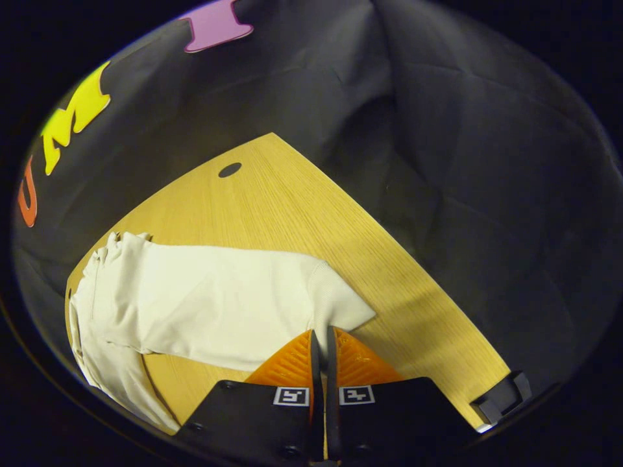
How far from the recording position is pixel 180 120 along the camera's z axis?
1.176 feet

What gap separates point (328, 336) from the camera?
0.126 metres

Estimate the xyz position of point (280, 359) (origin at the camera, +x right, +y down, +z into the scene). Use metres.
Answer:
(-0.019, 0.079, 0.095)

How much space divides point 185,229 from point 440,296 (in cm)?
35.6

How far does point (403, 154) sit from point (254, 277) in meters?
0.541

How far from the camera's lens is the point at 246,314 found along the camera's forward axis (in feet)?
0.569

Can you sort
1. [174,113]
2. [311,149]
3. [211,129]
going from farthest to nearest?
[311,149] > [211,129] > [174,113]

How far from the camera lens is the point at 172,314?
0.595 feet

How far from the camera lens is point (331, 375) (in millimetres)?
80

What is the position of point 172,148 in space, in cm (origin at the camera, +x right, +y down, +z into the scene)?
(-35.9, -25.0, 40.3)

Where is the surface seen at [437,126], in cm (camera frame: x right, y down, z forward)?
(27.6, -27.8, 34.3)

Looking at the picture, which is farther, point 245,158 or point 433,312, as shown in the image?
point 245,158

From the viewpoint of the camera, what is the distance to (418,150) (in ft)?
1.466

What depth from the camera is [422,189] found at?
1.664 ft

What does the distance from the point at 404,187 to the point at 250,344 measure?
613mm

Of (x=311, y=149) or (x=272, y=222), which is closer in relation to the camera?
(x=272, y=222)

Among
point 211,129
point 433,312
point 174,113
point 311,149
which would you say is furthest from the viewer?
point 311,149

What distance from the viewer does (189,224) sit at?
11.96 inches

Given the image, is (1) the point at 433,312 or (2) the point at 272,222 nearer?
(1) the point at 433,312

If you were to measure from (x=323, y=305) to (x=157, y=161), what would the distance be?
0.560 metres

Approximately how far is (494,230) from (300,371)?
18.87 inches

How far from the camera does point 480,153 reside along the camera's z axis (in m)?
0.275

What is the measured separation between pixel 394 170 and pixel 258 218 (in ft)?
1.655
